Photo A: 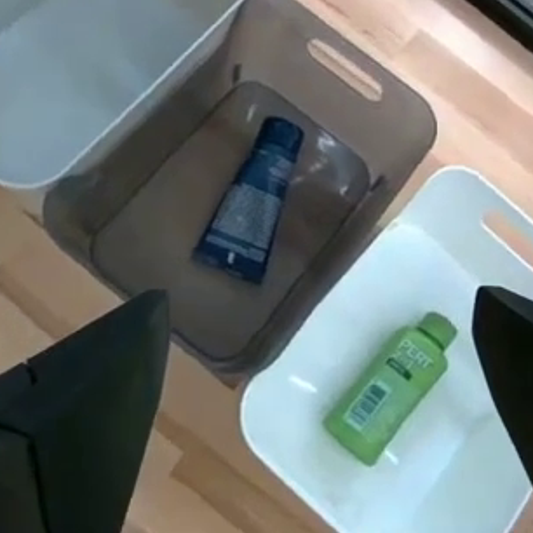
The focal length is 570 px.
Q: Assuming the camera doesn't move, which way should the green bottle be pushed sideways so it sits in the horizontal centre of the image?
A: Left
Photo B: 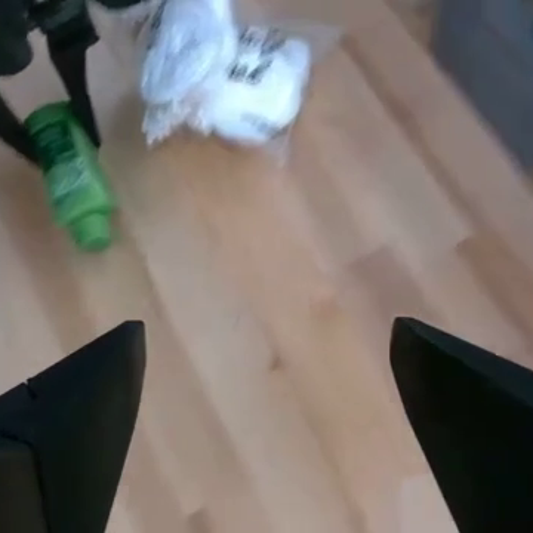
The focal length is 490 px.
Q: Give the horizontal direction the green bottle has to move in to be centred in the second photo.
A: Right
